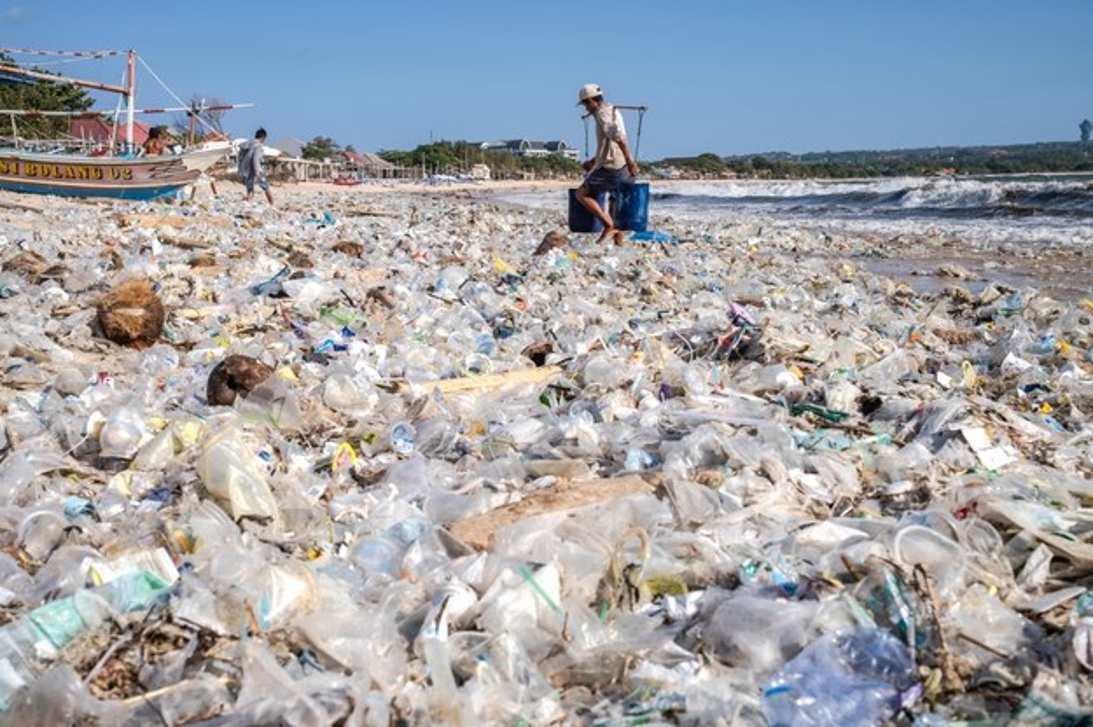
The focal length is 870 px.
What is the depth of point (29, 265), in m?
6.117
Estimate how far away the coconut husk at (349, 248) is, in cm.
818.0
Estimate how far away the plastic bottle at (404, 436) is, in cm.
315.4
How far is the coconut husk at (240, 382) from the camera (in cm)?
360.5
